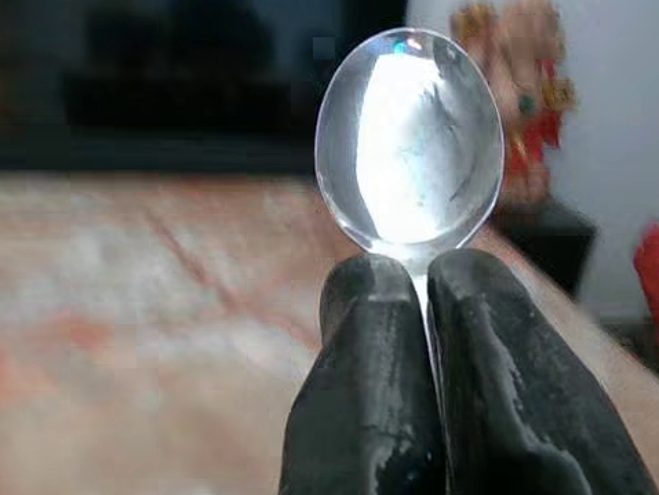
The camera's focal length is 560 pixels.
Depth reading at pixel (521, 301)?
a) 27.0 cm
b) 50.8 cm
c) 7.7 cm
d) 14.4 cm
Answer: c
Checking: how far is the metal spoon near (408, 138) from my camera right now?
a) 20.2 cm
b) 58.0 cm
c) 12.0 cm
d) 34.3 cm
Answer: c
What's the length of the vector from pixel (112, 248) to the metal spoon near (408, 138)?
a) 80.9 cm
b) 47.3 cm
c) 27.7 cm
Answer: b
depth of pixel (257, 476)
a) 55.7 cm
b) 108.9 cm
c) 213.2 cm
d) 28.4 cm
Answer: d
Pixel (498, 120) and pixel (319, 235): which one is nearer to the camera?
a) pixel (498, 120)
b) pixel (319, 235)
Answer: a
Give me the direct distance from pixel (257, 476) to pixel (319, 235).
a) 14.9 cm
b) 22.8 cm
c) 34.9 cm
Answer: c
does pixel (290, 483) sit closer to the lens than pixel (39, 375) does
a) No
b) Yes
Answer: b
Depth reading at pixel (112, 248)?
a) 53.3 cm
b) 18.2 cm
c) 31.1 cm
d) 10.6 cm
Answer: a
